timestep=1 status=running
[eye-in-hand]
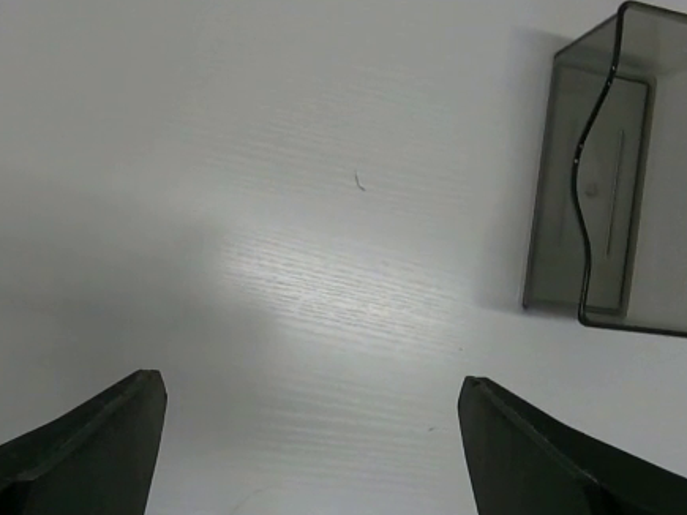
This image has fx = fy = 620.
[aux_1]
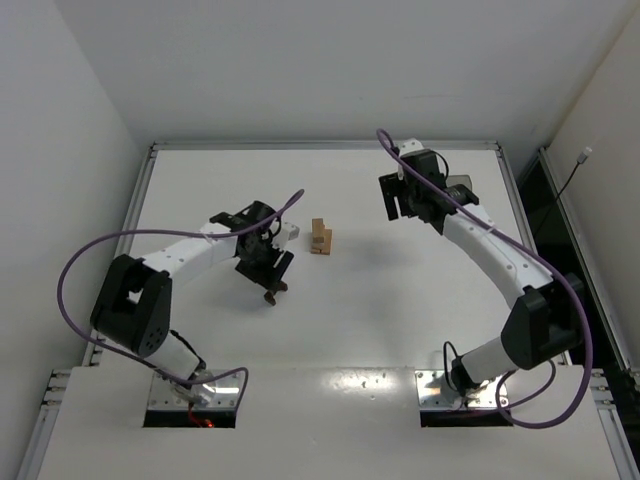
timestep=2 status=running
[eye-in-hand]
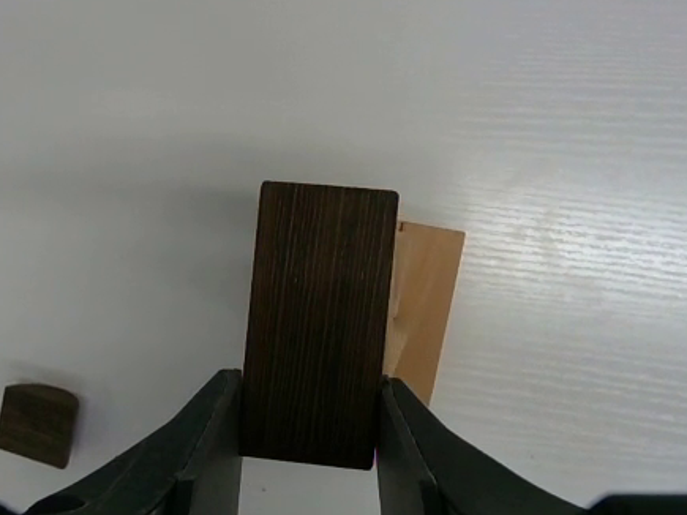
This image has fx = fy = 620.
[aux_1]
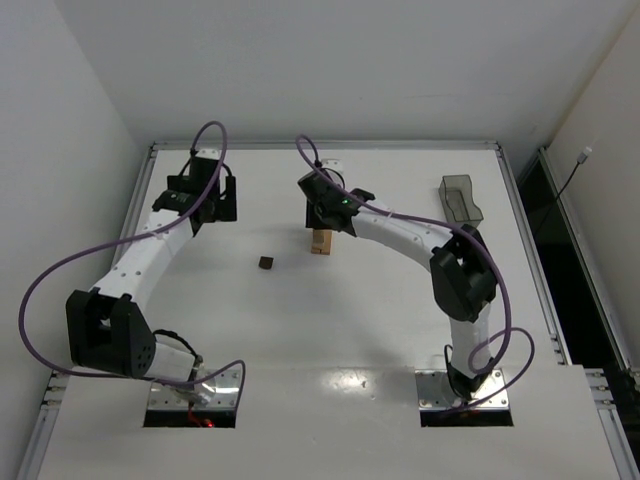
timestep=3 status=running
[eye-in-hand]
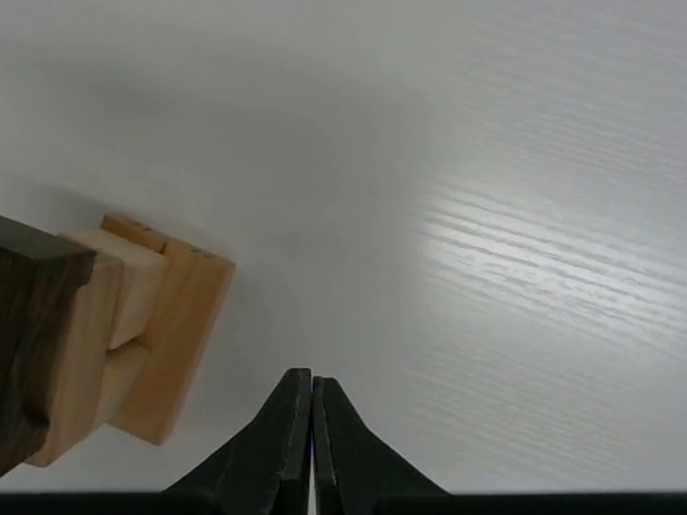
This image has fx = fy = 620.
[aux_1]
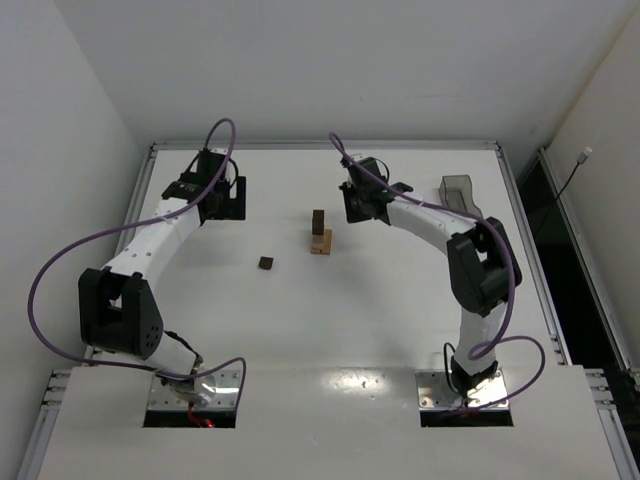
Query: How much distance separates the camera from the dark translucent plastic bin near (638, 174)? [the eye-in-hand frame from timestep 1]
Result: 38.4cm
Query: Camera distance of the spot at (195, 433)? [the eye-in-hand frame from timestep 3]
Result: 24.0cm
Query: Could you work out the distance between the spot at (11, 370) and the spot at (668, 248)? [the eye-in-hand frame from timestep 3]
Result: 21.1cm
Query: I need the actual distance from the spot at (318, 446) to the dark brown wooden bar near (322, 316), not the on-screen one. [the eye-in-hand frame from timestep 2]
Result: 2.8cm
